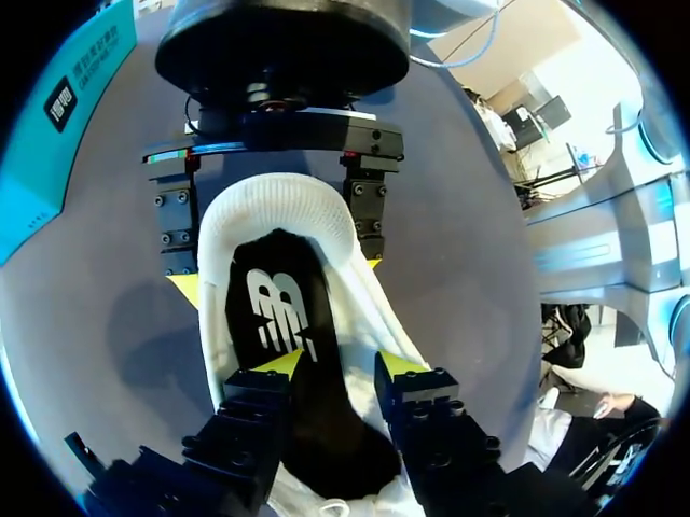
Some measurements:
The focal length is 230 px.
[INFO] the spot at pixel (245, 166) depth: 16 cm
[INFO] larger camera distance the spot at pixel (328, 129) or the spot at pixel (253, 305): The spot at pixel (253, 305)
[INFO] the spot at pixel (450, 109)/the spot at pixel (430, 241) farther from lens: The spot at pixel (450, 109)
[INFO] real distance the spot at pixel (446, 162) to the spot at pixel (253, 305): 27 cm
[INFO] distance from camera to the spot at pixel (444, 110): 27 cm
